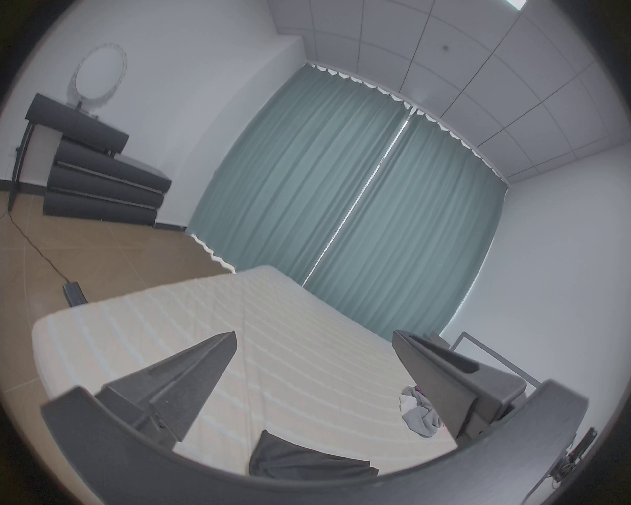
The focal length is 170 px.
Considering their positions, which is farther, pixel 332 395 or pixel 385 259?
pixel 385 259

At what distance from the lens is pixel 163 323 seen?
13.38 inches

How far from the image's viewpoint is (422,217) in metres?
1.593

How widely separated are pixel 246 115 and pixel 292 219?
1432 millimetres

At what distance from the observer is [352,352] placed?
0.839 meters

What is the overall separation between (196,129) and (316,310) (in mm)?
2126

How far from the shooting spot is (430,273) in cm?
160.3

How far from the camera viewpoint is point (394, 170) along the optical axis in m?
1.603

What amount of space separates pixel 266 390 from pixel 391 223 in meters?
1.688

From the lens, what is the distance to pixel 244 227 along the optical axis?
179.1cm

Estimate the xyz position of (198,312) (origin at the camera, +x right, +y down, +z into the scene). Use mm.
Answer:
(-379, 193, 472)

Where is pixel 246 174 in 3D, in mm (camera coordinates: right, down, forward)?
(-775, -898, 1769)

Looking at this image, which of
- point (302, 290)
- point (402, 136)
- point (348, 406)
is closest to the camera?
point (348, 406)

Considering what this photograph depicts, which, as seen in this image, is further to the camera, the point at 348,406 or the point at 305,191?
the point at 305,191

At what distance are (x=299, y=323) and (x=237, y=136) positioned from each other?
2.187 m

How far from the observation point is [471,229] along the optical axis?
1.532 m

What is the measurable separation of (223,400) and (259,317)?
41.8 centimetres

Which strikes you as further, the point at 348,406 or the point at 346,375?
the point at 346,375

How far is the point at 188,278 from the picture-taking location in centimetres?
120.1

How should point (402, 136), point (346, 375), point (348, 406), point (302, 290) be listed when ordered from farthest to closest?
point (402, 136) → point (302, 290) → point (346, 375) → point (348, 406)

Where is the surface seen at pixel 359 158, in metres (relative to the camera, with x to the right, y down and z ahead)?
(0.468, -1.003, 1.637)

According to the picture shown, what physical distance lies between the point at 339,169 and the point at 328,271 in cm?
105.8

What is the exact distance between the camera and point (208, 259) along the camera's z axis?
1741 mm
